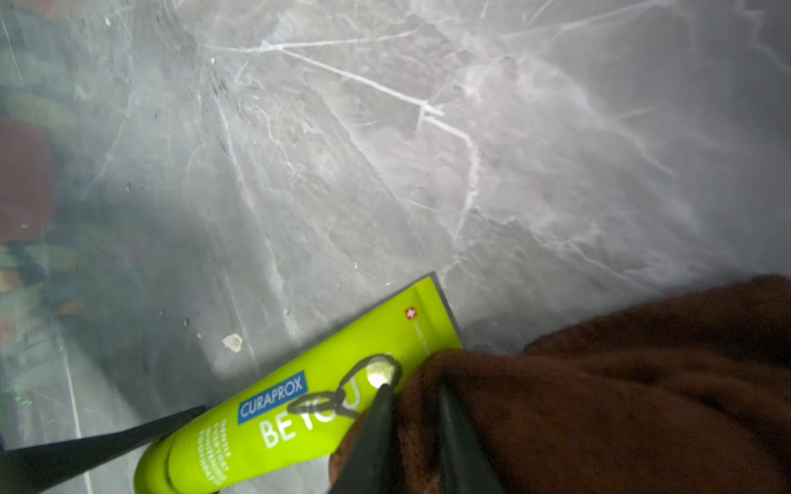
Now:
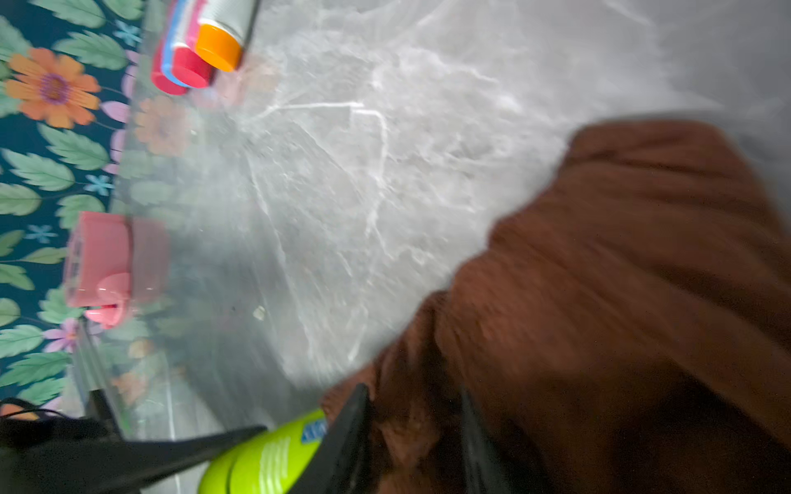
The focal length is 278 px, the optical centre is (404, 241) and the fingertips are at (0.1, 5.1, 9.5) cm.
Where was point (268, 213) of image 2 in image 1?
[255, 210]
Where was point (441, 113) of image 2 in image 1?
[573, 181]
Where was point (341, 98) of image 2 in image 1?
[404, 87]
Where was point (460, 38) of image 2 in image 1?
[627, 85]
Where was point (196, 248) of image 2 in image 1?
[118, 212]
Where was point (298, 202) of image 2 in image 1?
[311, 215]
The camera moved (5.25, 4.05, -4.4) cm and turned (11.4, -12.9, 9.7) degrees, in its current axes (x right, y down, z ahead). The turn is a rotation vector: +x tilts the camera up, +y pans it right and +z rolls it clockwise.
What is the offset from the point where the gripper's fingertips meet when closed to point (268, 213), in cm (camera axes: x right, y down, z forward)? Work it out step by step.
Match in image 1: (255, 210)
Lens distortion: small
Without the rotation = (255, 210) rotated by (-11.4, 12.9, -9.7) degrees = (329, 284)
Shift in y = 284 - 213 = 71 px
Pixels from centre = 284 - 241 = 43 px
Depth = (focal length × move down - pixels from centre × move ahead) / shift = (278 × 4.05 - 43 × (-4.4)) / 71 = (1125.9 - (-189.2)) / 71 = 1315.1 / 71 = 18.5 cm
Right of the camera = (x - centre x) × depth / focal length = (268 - 404) × 18.5 / 278 = -9.1 cm
Down from the camera = (y - centre y) × depth / focal length = (213 - 241) × 18.5 / 278 = -1.9 cm
Offset = (right, down, depth) - fingertips = (-9.1, -1.9, 18.5) - (0.1, 5.1, 9.5) = (-9.2, -7.0, 9.0) cm
Between the fingers? no
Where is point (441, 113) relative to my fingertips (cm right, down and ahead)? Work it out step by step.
Match in image 1: (573, 181)
Lens distortion: small
Without the rotation = (573, 181) rotated by (-11.4, 12.9, -9.7) degrees = (654, 195)
Shift in x = 654 - 441 = 213 px
Pixels from centre = 654 - 404 = 250 px
Depth = (focal length × move right - pixels from centre × move ahead) / shift = (278 × 5.25 - 250 × (-4.4)) / 213 = (1459.5 - (-1100)) / 213 = 2559.5 / 213 = 12.0 cm
Right of the camera ≈ 1.6 cm
Down from the camera ≈ -5.2 cm
Offset = (right, down, depth) - fingertips = (1.6, -5.2, 12.0) - (0.1, 5.1, 9.5) = (1.5, -10.3, 2.5) cm
Between the fingers? no
